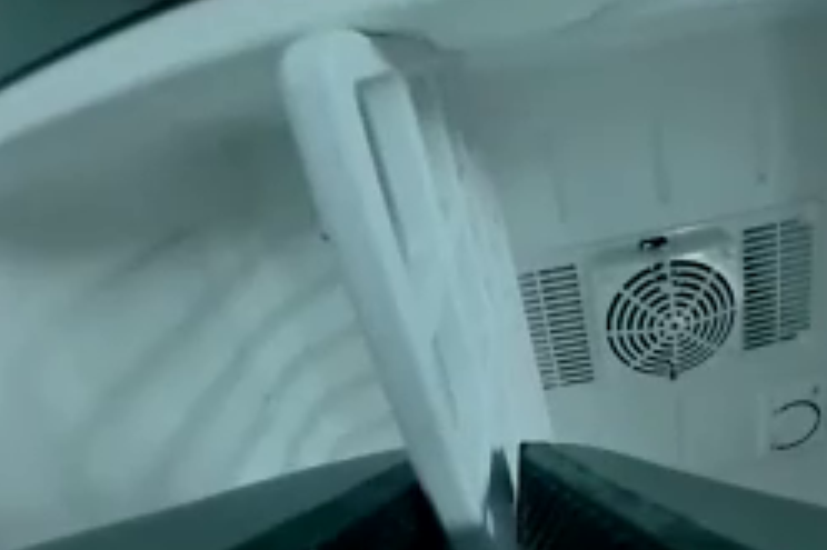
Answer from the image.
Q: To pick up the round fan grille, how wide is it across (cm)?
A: The real width of the round fan grille is roughly 8 cm.
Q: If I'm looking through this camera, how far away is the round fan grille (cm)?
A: The depth of the round fan grille is 29 cm.
